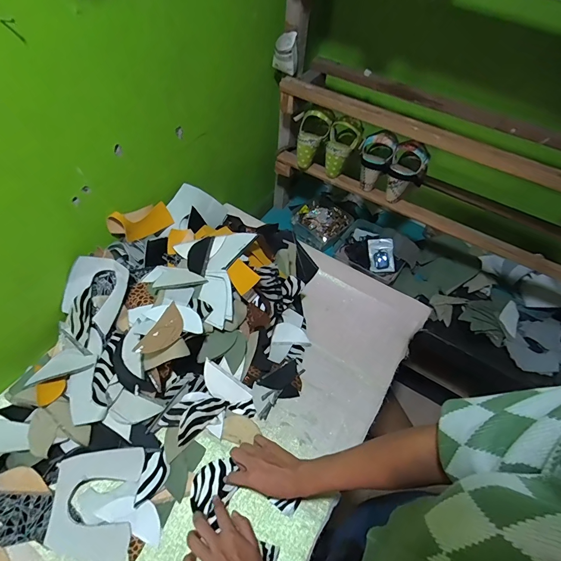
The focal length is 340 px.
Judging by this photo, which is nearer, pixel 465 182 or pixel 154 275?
pixel 154 275

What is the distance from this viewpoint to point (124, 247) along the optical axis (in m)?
0.675

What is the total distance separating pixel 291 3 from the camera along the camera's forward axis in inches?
28.45

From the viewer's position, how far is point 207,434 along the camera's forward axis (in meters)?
0.616

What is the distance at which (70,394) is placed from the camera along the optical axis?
0.598 meters

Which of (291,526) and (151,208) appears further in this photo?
(151,208)

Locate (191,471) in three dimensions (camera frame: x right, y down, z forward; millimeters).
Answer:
(-150, 324, 585)

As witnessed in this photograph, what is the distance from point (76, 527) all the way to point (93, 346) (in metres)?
0.280

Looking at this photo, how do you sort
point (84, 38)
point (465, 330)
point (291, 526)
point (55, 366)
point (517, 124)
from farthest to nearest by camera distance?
point (465, 330)
point (517, 124)
point (55, 366)
point (291, 526)
point (84, 38)

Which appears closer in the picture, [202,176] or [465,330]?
[202,176]

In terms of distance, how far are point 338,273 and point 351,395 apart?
0.989ft

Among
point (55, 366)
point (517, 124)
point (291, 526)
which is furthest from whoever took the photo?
point (517, 124)

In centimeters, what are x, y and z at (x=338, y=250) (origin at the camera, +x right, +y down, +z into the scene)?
(17.4, -9.0, 104.0)

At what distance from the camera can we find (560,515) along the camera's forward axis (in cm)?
18.5

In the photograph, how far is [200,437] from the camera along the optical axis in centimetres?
61.3

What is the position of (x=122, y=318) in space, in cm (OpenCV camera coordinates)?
(-29.5, 7.1, 64.2)

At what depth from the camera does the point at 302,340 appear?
0.747m

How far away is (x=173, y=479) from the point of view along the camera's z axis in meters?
0.571

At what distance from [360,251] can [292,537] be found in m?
0.709

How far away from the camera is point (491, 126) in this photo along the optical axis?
765 mm

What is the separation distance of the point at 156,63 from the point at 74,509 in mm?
734

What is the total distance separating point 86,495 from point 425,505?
525 millimetres

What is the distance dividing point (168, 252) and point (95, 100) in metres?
0.292
